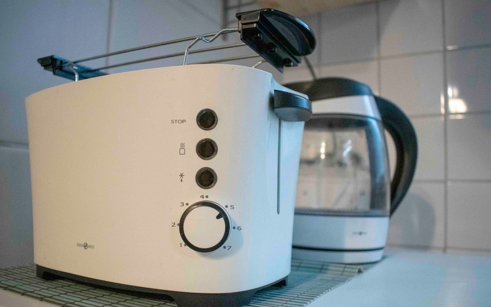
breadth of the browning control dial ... 1.7 inches.
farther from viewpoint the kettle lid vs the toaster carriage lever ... The kettle lid.
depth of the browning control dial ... 17.7 inches.
